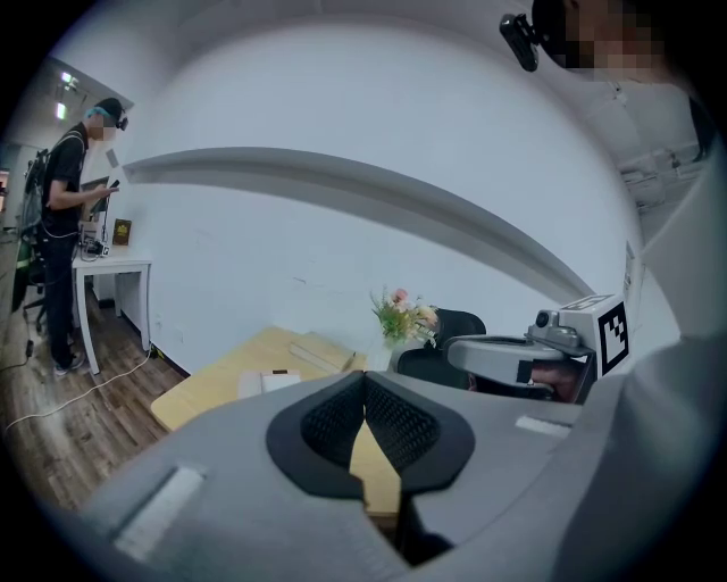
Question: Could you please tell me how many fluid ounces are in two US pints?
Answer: There are 32 US fluid ounces in two US pints.

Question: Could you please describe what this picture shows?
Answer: This fisheye view from a gripper with black textured fingers shows a white-walled room with a light wooden table, a bunch of flowers, a black chair, another gripper device with a black-and-white marker on the right, a person partly visible at the top right, and a man wearing a cap and backpack standing by a white table on the left.

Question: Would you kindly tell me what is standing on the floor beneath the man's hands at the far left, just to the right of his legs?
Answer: It is a white table.

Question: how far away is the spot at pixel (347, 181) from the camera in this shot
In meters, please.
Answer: 0.713 m

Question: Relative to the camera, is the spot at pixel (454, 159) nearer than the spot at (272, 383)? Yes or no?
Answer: No

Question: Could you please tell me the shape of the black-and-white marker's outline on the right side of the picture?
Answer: The marker has a four-sided, roughly square outline.

